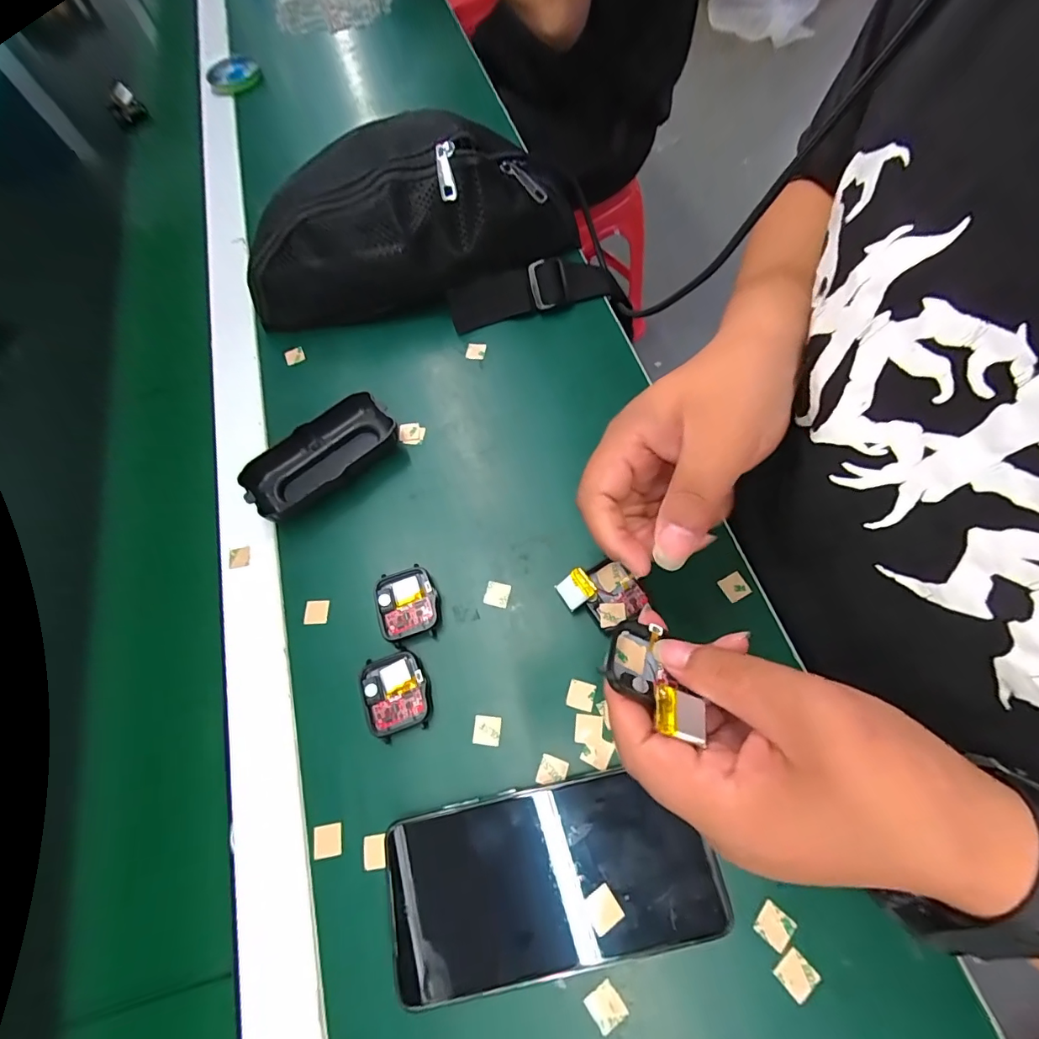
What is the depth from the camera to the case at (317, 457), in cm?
34.2
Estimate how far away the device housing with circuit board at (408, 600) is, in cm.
30.4
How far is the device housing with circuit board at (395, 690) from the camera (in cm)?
28.4
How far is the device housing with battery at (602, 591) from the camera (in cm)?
29.2
